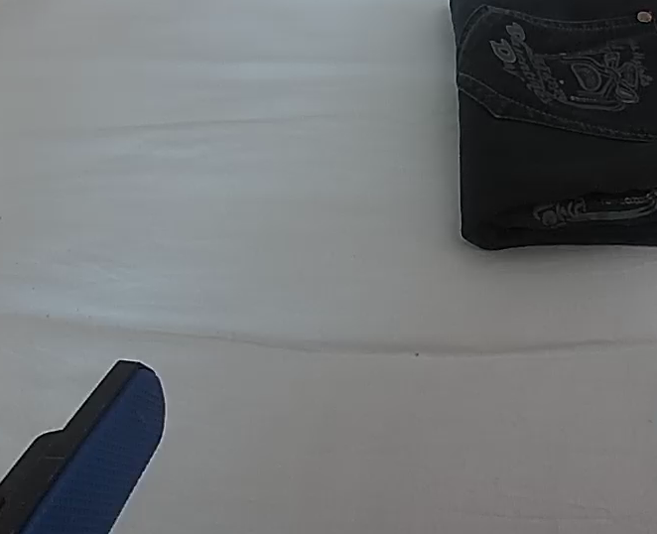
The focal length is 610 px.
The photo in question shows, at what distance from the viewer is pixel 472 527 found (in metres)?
0.254

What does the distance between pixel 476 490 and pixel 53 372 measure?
0.234 m

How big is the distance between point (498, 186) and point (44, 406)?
0.286 metres

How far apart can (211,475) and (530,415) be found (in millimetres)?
157

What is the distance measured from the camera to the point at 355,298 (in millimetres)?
342

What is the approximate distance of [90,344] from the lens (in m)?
0.335

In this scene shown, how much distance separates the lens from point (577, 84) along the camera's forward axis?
389 mm

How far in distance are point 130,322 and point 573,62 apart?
1.137 feet

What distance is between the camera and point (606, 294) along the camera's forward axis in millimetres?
326

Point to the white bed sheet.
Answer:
(195, 170)

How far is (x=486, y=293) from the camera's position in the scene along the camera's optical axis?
1.101ft

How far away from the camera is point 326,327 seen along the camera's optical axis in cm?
33.2

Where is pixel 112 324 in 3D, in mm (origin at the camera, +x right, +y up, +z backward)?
(-126, -35, -343)

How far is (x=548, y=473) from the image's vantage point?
266 mm

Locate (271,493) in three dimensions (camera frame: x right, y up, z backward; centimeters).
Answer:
(-2.9, -10.6, -27.4)
